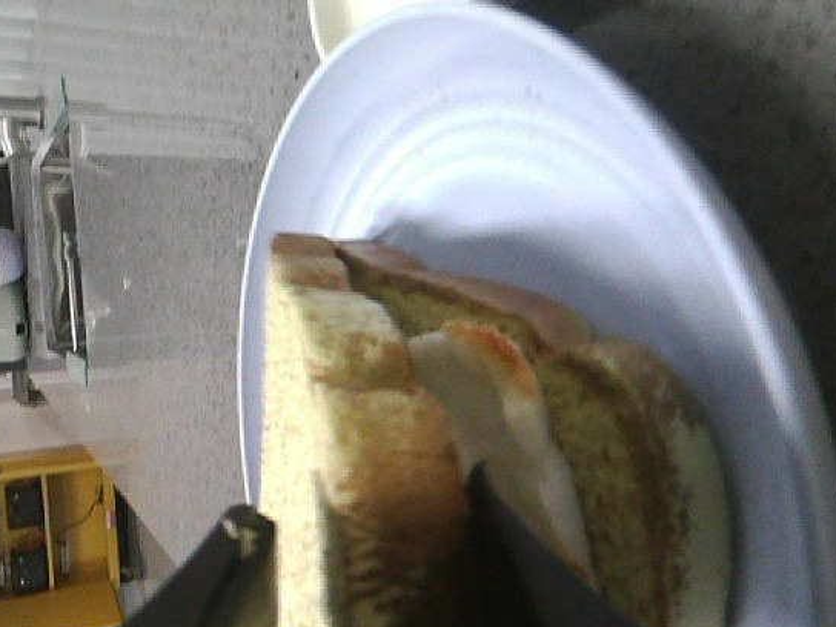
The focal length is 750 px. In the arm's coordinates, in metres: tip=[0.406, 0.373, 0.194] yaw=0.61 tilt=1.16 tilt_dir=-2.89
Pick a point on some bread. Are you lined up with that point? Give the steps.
Bread: pixel (325, 463)
Where the gripper would land if lowered vertically: (367, 558)
Gap right in the image ≈ 0.007 m (measured in the arm's xy plane; from this camera angle, the point appears left of the landing spot)
Gap up in the image ≈ 0.017 m
Image right, in the arm's axes = (cos(yaw), sin(yaw)) = (cos(0.61), sin(0.61)) = (0.820, 0.573)
Image up, in the arm's axes = (-sin(yaw), cos(yaw)) = (-0.573, 0.820)
Move = gap right · image right + gap up · image up = 0.007 · (0.820, 0.573) + 0.017 · (-0.573, 0.820) = (-0.004, 0.018) m
New position = tip + move = (0.406, 0.373) + (-0.004, 0.018) = (0.402, 0.391) m
Length of the move = √((-0.004)² + 0.018²) = 0.018 m
Lined up (within 0.02 m)? 0.018 < 0.02, so yes
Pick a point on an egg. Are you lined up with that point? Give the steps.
Egg: pixel (484, 386)
Where the gripper would land if lowered vertically: (367, 558)
Gap right in the image ≈ -0.008 m (measured in the arm's xy plane; from this camera angle, the point appears right of the landing spot)
Gap up in the image ≈ 0.025 m
Image right, in the arm's axes = (cos(yaw), sin(yaw)) = (cos(0.61), sin(0.61)) = (0.820, 0.573)
Image up, in the arm's axes = (-sin(yaw), cos(yaw)) = (-0.573, 0.820)
Move = gap right · image right + gap up · image up = -0.008 · (0.820, 0.573) + 0.025 · (-0.573, 0.820) = (-0.021, 0.016) m
New position = tip + move = (0.406, 0.373) + (-0.021, 0.016) = (0.385, 0.389) m
Length of the move = √((-0.021)² + 0.016²) = 0.026 m
Lined up (within 0.02 m)? 0.026 ≥ 0.02, so no
